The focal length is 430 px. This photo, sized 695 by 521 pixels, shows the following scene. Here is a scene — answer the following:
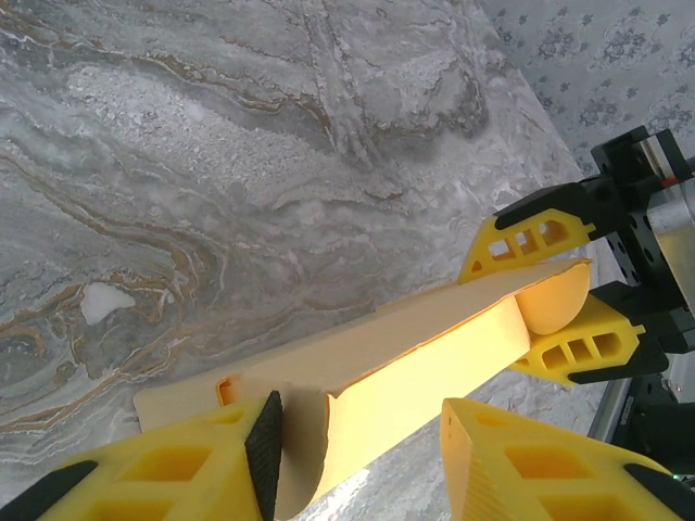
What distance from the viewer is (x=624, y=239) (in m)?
0.20

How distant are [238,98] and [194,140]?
1.96 inches

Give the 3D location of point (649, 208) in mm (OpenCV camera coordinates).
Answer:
(111, -20, 158)

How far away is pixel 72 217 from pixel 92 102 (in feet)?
0.22

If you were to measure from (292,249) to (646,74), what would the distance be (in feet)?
1.80

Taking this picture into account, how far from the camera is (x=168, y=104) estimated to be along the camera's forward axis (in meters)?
0.25

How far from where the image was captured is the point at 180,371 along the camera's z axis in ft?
0.67

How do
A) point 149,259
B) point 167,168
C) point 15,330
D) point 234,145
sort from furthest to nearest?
point 234,145 > point 167,168 > point 149,259 > point 15,330

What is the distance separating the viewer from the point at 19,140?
0.643 feet

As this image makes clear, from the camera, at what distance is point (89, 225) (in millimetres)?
201

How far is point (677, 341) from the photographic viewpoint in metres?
0.17

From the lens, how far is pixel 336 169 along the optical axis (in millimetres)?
308

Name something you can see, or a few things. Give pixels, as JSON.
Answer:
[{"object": "paper box", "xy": [434, 348]}]

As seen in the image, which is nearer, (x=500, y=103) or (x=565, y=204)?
(x=565, y=204)

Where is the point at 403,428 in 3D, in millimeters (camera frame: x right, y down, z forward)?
(16, 53, 134)

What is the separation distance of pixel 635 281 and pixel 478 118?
30.3 centimetres

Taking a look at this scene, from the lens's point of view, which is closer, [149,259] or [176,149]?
[149,259]

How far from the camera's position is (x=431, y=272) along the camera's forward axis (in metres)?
0.33
